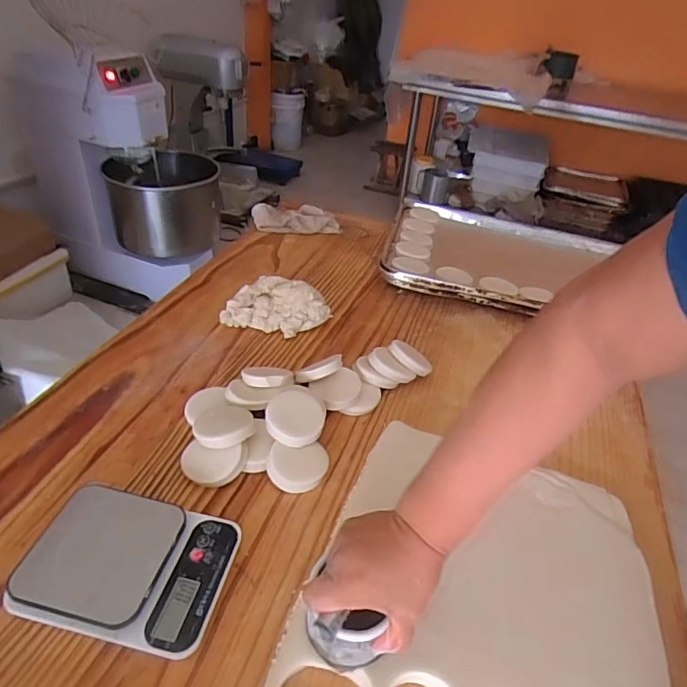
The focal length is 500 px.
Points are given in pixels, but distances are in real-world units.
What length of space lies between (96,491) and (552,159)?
2148mm

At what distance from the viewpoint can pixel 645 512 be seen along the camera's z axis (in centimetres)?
62.0

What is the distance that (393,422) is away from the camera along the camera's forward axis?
0.68 metres

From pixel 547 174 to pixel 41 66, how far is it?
185.6cm

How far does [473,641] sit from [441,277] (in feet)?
2.02

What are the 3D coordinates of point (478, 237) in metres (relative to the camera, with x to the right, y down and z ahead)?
(0.306, -0.241, 1.139)

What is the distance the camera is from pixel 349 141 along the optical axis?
2.65m

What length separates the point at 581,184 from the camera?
6.885 feet

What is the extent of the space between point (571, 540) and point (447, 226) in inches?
29.58

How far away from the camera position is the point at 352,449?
0.66m

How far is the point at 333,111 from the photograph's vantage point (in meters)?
2.48

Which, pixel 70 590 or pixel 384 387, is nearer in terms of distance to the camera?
pixel 70 590

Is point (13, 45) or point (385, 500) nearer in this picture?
point (385, 500)

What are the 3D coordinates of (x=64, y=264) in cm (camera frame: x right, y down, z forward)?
(-93.8, -26.5, 168.4)

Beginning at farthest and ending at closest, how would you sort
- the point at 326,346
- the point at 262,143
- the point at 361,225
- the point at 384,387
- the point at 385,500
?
1. the point at 262,143
2. the point at 361,225
3. the point at 326,346
4. the point at 384,387
5. the point at 385,500

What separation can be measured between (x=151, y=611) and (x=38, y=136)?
1.56 meters

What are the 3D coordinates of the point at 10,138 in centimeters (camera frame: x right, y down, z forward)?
(-100.0, -61.7, 150.6)

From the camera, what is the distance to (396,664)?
17.49 inches

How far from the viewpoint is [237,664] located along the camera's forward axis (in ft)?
1.45

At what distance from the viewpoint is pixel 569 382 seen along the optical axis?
13.18 inches

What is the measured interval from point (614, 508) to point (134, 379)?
64.3 centimetres

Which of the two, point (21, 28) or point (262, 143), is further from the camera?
point (262, 143)

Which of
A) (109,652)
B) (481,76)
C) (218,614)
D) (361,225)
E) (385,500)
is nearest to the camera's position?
(109,652)
